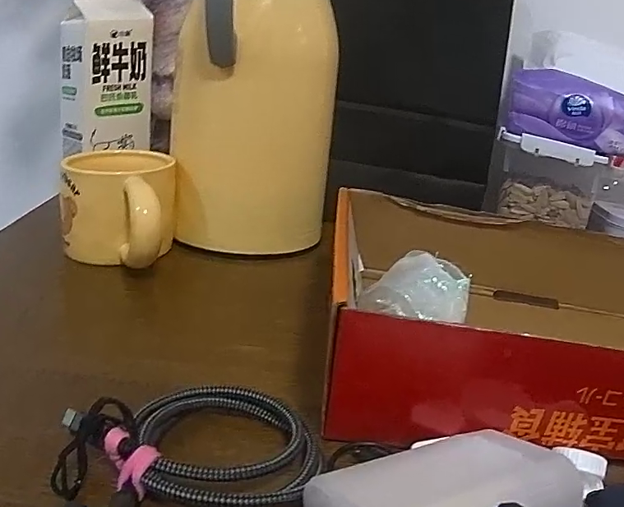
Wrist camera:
I need to know if the spot at (269, 262) is closer than 20 centimetres to the camera.

nope

What's the camera's distance to the spot at (252, 367)?

34.5 centimetres

Is the spot at (71, 76) nearer than 100 centimetres to the camera or not?

yep

Range to the spot at (322, 245)?

55.8 centimetres

